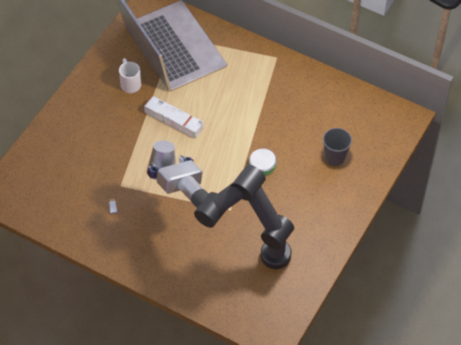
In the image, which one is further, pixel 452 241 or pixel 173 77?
pixel 452 241

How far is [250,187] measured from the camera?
3.709 meters

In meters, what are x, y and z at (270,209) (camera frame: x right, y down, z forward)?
(0.114, 0.106, 3.791)

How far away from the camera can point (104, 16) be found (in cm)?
540.6

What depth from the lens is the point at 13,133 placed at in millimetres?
5078

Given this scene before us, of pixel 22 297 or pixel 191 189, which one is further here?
pixel 22 297

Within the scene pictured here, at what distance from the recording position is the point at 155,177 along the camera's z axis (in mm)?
3891

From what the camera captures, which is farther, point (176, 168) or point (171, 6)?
point (171, 6)

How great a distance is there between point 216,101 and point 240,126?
124 mm

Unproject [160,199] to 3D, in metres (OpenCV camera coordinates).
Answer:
(-0.214, 0.083, 4.094)

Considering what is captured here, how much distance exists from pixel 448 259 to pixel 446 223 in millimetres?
155

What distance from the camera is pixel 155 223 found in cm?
404.4

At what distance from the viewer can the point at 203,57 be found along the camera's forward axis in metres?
4.389

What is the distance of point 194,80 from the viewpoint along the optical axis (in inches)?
170.84

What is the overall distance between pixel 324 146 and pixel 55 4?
5.833 ft

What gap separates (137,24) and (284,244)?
2.895ft

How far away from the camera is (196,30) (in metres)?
4.452
